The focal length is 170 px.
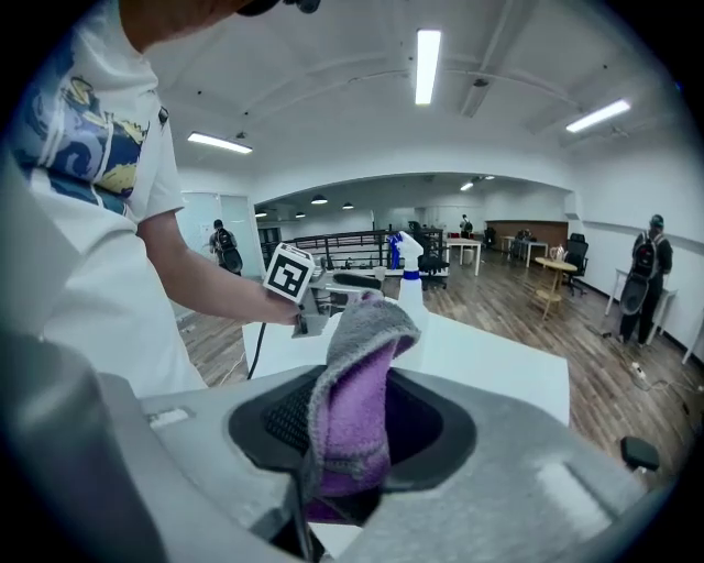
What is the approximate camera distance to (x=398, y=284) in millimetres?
3068

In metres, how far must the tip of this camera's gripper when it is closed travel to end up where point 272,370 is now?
0.37

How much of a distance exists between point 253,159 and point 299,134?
4.533ft

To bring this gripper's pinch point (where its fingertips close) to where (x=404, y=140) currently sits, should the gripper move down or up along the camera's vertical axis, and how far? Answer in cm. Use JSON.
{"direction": "up", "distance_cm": 275.8}

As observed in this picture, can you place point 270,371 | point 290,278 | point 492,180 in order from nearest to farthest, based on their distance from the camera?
point 290,278 < point 270,371 < point 492,180

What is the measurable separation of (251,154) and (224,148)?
68.5 cm

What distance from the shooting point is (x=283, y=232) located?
16.688 ft

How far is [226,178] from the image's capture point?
2.81m

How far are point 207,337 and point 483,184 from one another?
780.4cm

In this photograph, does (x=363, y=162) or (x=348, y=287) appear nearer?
(x=348, y=287)

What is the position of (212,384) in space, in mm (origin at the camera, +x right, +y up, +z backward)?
(-1210, -854, -1017)

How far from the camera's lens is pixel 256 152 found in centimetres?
304.9

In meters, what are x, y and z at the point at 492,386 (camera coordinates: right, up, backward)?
(0.293, -0.223, -0.265)

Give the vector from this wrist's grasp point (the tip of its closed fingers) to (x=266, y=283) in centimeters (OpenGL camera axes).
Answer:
(-13.2, 5.3, -13.5)

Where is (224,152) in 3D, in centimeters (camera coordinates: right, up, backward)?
(-290.9, 291.0, -254.2)

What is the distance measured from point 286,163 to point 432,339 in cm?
431.1

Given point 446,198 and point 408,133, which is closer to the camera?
point 408,133

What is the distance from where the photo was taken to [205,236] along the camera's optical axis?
2605 mm

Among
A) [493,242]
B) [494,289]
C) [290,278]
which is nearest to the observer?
[290,278]

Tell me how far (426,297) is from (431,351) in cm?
221.1

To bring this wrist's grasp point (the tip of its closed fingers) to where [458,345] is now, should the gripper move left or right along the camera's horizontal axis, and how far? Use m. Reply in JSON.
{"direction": "right", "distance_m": 0.291}

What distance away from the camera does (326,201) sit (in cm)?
486.4

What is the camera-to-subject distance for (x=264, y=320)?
27.9 cm

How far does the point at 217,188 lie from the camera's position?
2.68 meters

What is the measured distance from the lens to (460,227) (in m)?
4.92

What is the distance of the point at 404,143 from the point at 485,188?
3895mm
